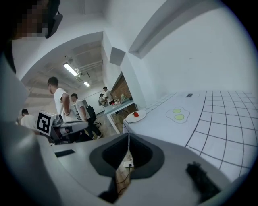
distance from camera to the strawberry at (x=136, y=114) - 0.416 metres
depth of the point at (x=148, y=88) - 0.831 metres
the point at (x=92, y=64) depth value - 2.258 metres
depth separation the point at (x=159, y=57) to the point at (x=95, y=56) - 1.703 metres
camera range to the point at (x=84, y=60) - 2.152 metres
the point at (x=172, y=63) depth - 0.457 metres
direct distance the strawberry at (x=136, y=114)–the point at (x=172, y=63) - 0.592 metres
